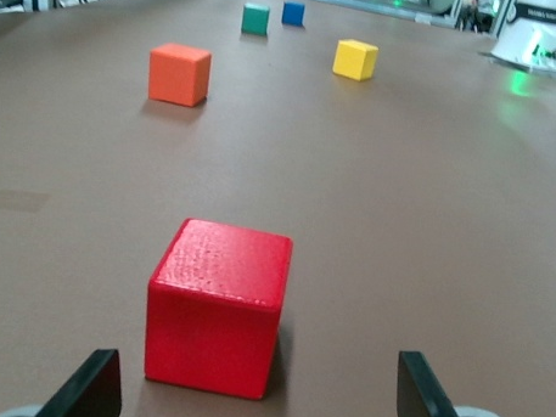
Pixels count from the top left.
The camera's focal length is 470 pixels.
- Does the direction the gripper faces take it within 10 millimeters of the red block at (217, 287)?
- No.
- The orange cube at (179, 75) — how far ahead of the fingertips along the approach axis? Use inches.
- Around 12.4 inches.
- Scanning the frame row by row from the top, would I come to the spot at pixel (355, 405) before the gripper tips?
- No.
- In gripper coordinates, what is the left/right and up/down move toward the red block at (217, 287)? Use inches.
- Left by 0.6 inches / up by 1.0 inches.
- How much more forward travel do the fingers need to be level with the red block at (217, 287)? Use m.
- Around 0.007 meters.
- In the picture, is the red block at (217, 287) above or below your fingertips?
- Above.
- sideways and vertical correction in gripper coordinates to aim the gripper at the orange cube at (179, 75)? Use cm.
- Left by 9.9 centimeters / up by 14.2 centimeters.
